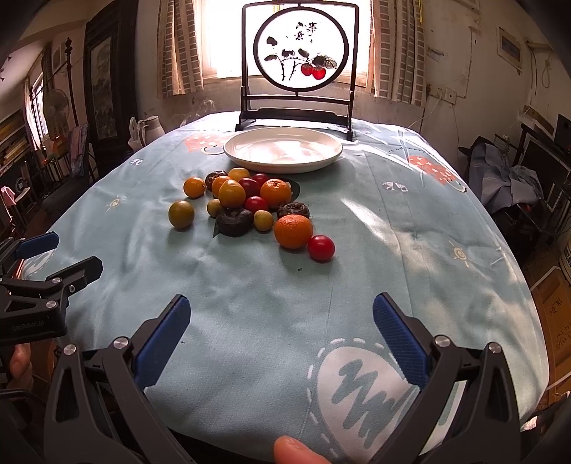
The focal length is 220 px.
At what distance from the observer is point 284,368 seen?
0.484 feet

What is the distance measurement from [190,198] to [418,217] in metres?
0.368

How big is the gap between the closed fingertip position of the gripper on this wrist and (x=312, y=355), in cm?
7.1

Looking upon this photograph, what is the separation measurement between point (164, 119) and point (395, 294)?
1742mm

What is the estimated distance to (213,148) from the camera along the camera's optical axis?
50.5cm

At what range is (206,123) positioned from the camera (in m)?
0.705

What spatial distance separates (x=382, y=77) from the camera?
2.515 ft

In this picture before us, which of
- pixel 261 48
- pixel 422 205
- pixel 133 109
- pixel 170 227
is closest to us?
pixel 170 227

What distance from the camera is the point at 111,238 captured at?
0.266 m

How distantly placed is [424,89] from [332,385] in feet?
4.141

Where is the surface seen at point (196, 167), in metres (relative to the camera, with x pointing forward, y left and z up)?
(0.424, 0.182, 0.138)

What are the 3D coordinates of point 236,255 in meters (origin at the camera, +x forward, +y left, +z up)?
(0.249, 0.054, -0.026)

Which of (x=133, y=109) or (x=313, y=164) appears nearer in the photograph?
(x=313, y=164)

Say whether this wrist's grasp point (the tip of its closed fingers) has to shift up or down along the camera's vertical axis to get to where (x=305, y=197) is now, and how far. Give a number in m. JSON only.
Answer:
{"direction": "up", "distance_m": 0.092}

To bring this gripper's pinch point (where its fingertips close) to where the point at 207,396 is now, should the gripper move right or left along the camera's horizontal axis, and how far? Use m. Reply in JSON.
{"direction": "left", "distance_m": 0.058}

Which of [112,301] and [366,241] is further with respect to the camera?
[366,241]

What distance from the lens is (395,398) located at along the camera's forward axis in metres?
0.116

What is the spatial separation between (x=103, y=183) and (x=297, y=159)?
46.6 cm

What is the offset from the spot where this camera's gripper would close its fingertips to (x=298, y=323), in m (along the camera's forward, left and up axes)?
(0.054, -0.012, -0.044)

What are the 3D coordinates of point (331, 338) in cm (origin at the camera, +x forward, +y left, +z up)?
(16.8, -4.1, -8.9)

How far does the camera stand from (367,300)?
19.7 centimetres

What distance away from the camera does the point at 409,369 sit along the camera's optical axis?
2.56 inches

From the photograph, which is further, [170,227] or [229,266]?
[170,227]

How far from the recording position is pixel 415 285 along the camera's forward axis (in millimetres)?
205

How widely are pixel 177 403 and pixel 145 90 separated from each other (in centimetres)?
186.9

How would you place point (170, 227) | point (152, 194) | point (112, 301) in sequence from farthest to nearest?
point (152, 194), point (170, 227), point (112, 301)

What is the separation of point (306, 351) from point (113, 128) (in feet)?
6.258
